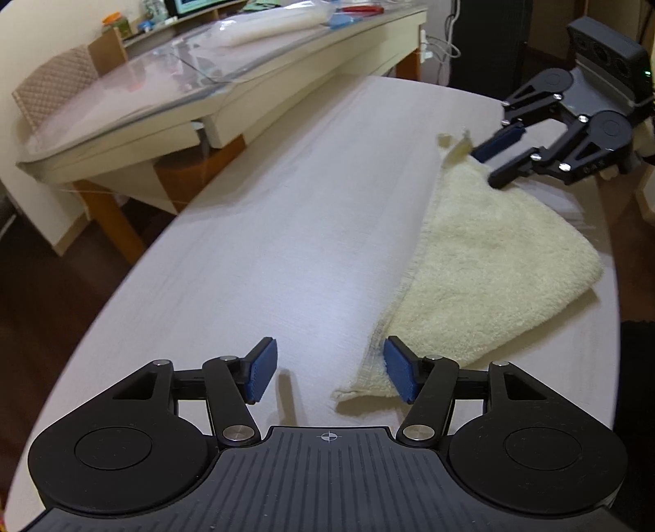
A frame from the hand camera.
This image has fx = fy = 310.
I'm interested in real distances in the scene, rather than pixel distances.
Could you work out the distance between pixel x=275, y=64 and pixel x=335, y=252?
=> Around 21.9 cm, point to point.
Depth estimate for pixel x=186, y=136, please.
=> Close to 24.5 cm.
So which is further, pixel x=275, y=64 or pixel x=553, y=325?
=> Pixel x=275, y=64 is further.
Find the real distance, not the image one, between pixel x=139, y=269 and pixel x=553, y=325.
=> Around 32.2 cm.
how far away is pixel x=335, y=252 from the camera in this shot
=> It's about 21.8 cm away.
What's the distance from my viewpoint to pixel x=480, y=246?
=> The depth is 18.0 cm.
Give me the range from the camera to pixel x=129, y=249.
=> Estimated at 83.6 cm.
